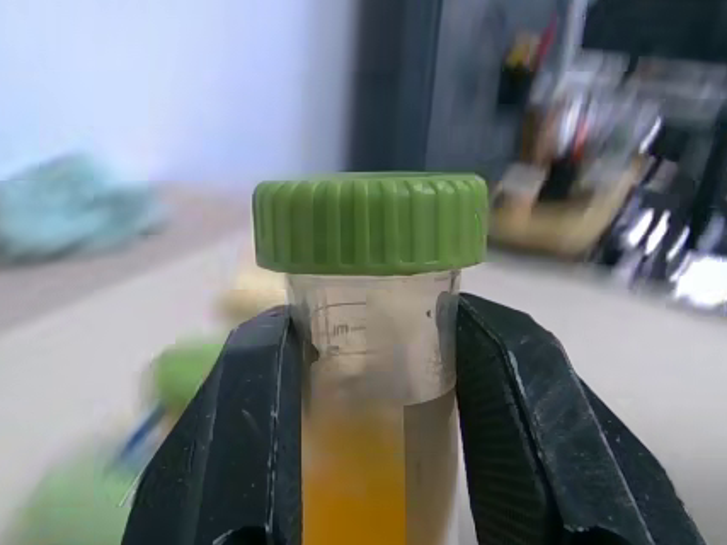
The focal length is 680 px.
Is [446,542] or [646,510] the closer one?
[646,510]

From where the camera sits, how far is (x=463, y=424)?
0.092 m

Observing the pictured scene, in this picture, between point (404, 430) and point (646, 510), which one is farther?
point (404, 430)

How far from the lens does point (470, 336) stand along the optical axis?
0.090 meters

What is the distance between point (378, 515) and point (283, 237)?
4.1 cm

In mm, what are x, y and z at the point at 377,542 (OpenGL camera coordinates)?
(2, -38, -95)

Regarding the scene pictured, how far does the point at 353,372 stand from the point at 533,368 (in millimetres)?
24

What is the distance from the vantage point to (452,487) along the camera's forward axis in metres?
0.099

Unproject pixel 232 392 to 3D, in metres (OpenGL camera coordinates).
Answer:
(-0.015, -0.014, -0.075)

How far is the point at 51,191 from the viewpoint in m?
0.612

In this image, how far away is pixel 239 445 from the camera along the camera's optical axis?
0.067 metres

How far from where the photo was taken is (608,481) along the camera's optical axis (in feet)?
0.209

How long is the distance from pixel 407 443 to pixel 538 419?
27 mm

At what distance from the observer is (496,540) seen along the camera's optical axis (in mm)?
76

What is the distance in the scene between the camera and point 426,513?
9.6 cm

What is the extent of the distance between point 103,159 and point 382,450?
0.743 m

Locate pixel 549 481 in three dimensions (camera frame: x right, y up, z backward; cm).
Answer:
(1.7, -1.9, -6.4)

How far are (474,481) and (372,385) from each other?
0.018 m

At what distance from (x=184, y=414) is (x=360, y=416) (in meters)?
0.028

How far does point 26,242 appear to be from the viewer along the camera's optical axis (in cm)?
56.6
